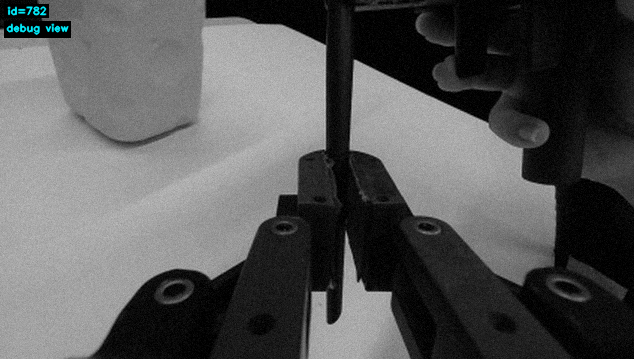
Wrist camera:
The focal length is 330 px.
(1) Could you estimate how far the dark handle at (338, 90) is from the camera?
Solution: 8.8 cm.
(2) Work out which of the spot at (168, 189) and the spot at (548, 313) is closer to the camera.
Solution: The spot at (548, 313).
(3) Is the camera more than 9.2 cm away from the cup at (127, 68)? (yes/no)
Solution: Yes.
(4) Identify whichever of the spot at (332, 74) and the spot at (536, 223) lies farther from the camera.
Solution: The spot at (536, 223).
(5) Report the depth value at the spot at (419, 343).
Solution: 6.8 cm.
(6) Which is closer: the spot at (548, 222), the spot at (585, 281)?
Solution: The spot at (585, 281).
